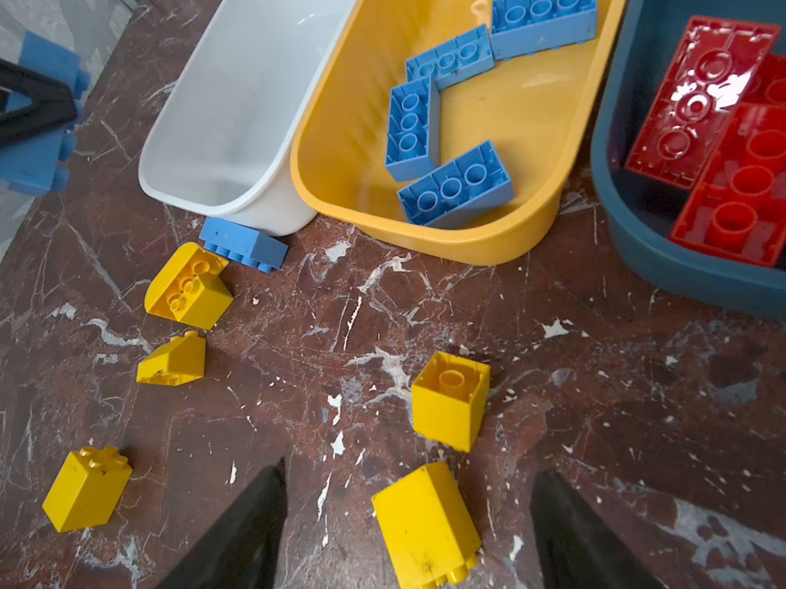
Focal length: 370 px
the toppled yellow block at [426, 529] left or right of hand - Right
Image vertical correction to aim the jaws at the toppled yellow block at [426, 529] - Down
